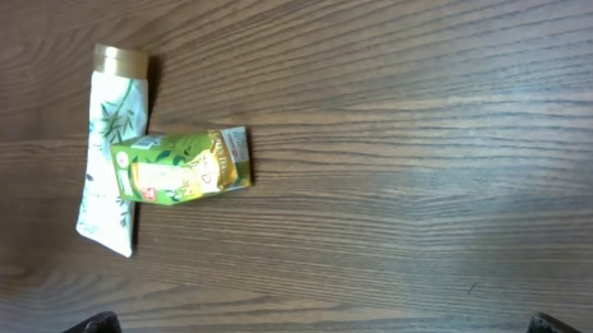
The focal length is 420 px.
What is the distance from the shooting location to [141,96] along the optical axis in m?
0.426

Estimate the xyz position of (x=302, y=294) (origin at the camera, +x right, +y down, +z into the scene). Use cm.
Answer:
(0.6, 11.2, 35.8)

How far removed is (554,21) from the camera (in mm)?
270

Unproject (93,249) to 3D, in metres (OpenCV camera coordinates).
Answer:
(-0.232, 0.096, 0.484)

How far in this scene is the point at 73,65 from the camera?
1.646 feet

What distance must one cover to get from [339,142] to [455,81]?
10.1 centimetres

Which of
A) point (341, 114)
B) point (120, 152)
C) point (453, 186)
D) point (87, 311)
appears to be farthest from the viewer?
point (87, 311)

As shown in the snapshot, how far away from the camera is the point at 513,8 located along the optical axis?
282 millimetres

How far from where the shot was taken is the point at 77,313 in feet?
1.637

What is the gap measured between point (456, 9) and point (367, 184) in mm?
146

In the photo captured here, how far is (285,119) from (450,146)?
14.2cm

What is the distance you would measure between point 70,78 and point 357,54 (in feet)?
1.163

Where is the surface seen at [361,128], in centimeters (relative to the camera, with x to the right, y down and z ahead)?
(5.3, -3.1, 33.4)

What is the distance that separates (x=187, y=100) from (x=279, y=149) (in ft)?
0.385

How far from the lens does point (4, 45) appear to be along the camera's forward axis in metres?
0.566

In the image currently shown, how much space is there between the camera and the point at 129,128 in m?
0.426

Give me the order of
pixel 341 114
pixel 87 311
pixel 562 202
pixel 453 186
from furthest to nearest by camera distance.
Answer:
pixel 87 311 → pixel 341 114 → pixel 453 186 → pixel 562 202

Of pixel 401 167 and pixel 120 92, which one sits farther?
pixel 120 92

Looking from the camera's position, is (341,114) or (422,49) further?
(341,114)

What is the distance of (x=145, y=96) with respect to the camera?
0.432m

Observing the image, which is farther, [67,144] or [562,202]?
[67,144]

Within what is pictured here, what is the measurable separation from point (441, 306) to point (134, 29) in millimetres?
406

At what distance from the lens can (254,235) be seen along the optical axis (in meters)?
0.381
